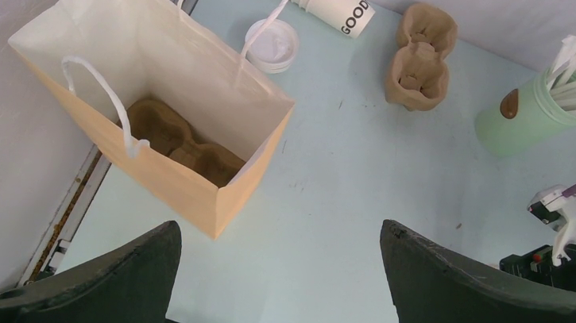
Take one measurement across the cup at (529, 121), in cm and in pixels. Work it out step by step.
Physical size ≈ 10.1 cm
Edges: (514, 90), (539, 142)
Apparent size = √((539 - 514)² + (142 - 90)²) = 58 px
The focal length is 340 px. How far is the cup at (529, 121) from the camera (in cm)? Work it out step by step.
Depth = focal length · physical size / apparent size = 340 · 10.1 / 58 = 59.2 cm
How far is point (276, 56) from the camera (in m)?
0.60
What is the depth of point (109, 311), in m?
0.09
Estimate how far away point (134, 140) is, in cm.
26.9
